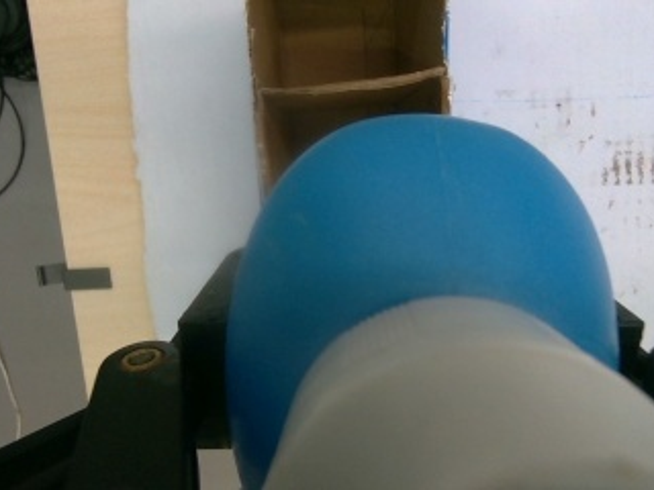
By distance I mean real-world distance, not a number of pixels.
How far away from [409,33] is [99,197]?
0.311 meters

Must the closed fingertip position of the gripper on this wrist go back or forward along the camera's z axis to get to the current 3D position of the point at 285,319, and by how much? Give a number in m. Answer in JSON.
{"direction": "back", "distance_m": 0.031}

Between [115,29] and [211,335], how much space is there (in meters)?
0.398

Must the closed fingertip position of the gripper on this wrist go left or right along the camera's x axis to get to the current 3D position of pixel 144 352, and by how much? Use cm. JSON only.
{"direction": "left", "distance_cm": 4.9}

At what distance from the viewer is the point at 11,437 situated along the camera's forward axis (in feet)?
3.831

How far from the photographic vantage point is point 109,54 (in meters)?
0.397

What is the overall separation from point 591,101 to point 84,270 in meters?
0.498

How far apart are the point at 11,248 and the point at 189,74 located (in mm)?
952

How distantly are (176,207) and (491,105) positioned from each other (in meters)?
0.299

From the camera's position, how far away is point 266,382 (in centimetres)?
8.2

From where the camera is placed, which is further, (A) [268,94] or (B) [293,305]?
(A) [268,94]

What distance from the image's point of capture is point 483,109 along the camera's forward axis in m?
0.390

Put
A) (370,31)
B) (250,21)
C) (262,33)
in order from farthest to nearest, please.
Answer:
1. (370,31)
2. (262,33)
3. (250,21)

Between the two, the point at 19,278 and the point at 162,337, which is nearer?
the point at 162,337

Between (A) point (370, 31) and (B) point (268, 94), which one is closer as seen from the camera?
(B) point (268, 94)

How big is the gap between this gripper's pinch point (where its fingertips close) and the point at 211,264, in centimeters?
33.0

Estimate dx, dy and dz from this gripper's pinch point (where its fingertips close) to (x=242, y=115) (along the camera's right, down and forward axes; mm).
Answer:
(-89, -123, 284)

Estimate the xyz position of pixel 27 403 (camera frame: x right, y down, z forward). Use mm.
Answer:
(-759, 403, 1149)

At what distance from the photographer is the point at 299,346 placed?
0.080 m

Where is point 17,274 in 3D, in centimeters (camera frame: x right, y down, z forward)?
(-74.7, 7.2, 109.6)

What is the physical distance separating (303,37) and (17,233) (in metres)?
1.015

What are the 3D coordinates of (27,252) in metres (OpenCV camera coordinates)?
(-0.716, 0.017, 1.085)

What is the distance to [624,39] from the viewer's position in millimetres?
378

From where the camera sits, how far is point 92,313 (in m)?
0.444

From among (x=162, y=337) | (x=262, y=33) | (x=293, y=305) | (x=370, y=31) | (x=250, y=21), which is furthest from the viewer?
(x=162, y=337)

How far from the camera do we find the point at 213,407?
94 mm

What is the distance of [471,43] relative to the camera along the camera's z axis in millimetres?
381
